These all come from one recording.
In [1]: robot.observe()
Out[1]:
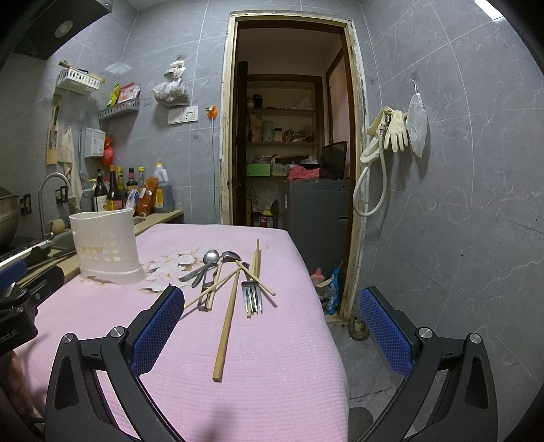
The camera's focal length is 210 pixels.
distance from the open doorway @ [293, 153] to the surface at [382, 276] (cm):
161
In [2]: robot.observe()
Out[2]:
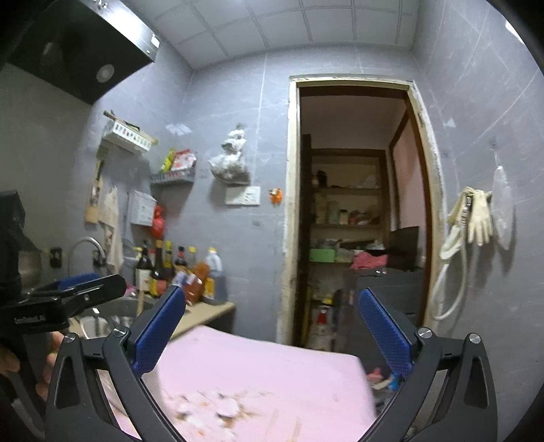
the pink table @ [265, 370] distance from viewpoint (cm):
37
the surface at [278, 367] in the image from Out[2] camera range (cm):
38
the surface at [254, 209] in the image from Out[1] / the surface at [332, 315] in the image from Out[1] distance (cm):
140
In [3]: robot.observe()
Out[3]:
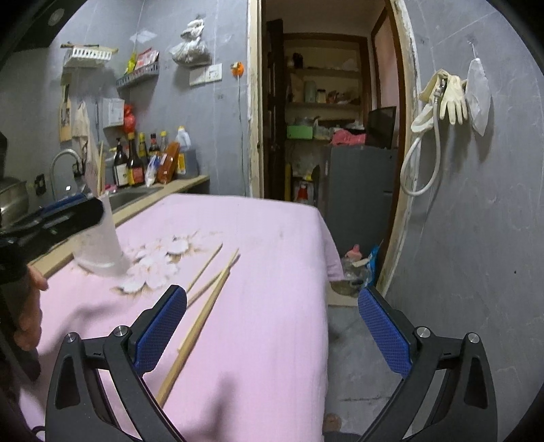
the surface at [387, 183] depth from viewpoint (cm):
110
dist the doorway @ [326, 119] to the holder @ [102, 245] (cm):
203
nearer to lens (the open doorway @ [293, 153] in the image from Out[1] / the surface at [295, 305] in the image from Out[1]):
surface at [295, 305] in the image from Out[1]
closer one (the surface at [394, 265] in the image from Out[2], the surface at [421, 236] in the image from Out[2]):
surface at [421, 236] in the image from Out[2]
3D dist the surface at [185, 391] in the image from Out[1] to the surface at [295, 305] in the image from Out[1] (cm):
18
